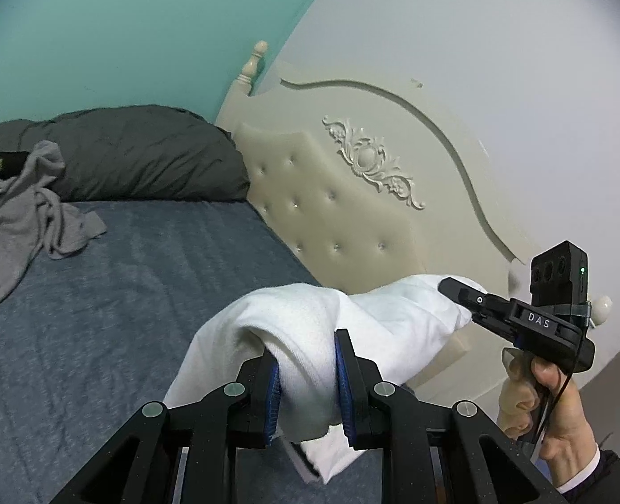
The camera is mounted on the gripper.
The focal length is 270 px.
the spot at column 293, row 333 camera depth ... 0.10 m
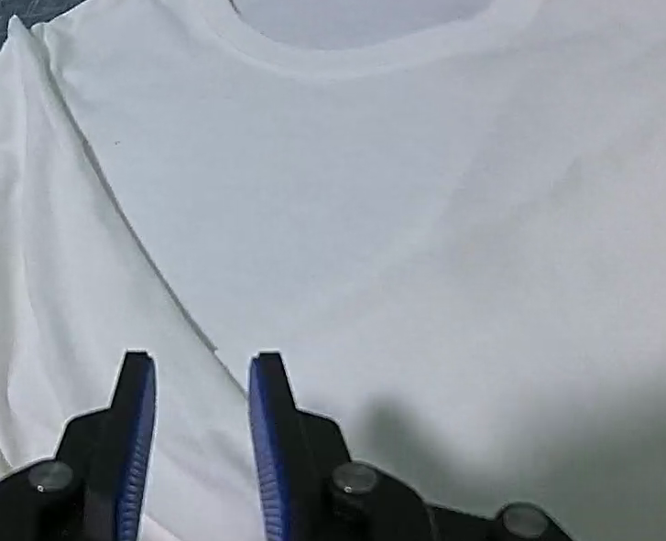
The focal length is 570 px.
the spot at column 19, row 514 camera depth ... 0.06 m
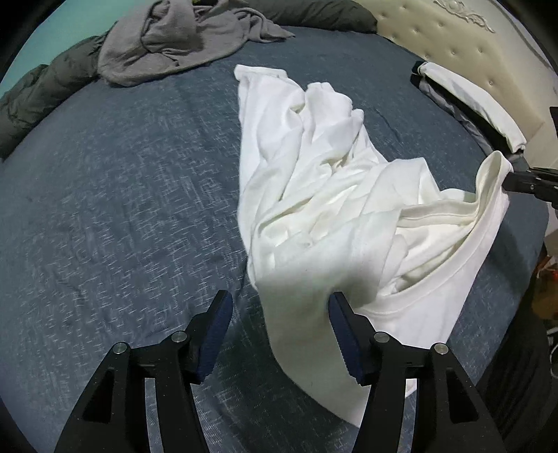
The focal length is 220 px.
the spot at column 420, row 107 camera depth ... 0.36 m
